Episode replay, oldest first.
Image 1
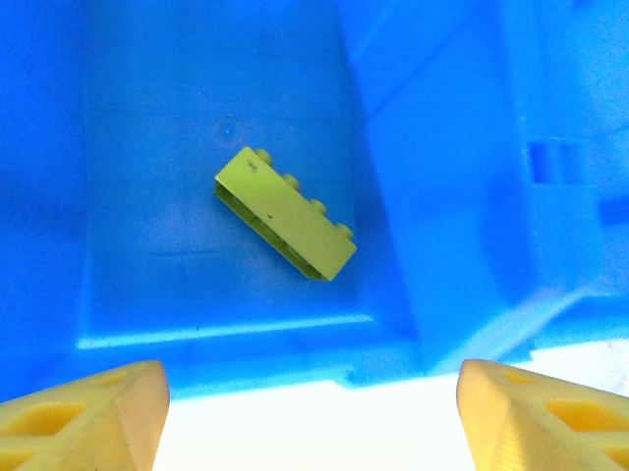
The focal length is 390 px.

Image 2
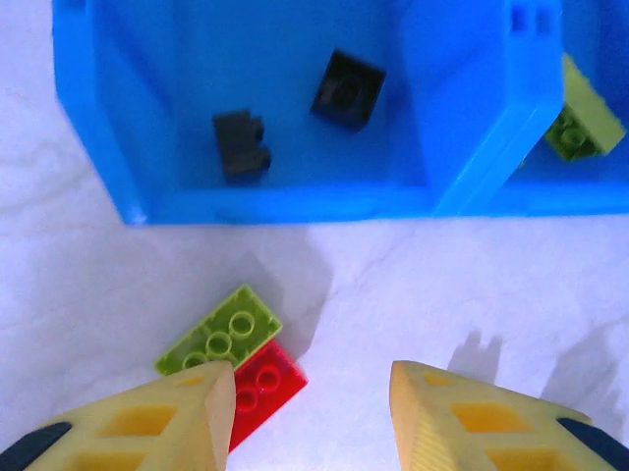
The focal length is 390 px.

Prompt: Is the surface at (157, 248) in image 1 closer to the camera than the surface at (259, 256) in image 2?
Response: yes

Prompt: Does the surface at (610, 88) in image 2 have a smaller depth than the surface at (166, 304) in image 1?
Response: no

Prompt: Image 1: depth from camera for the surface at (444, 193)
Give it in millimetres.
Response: 129 millimetres

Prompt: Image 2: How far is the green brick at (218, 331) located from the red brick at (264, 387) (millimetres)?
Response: 39 millimetres

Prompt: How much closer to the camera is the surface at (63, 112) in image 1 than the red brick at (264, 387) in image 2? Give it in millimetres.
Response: 55 millimetres

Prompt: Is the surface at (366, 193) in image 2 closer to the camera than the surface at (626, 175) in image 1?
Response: yes

